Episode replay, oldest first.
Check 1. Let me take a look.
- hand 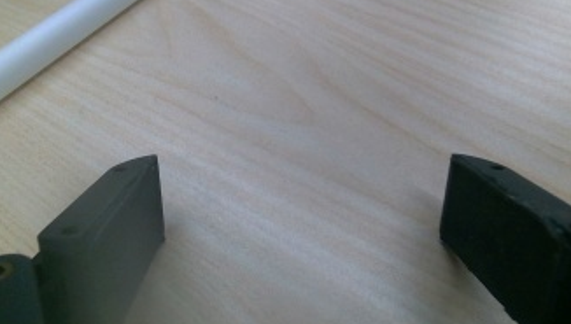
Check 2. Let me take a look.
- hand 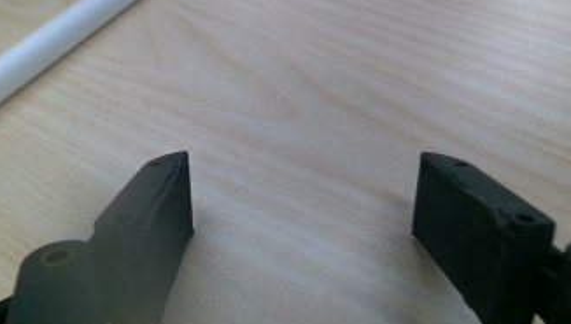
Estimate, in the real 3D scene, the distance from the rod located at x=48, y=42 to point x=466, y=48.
6.3in
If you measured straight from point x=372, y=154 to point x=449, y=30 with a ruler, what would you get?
2.8in
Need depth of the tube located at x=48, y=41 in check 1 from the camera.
5.2in
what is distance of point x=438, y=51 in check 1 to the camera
5.5in
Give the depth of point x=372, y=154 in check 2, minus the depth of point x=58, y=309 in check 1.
2.5in
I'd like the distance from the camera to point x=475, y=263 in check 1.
3.2in
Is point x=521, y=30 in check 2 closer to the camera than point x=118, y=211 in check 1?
No
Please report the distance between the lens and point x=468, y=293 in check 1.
3.9in
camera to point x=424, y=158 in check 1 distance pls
4.7in
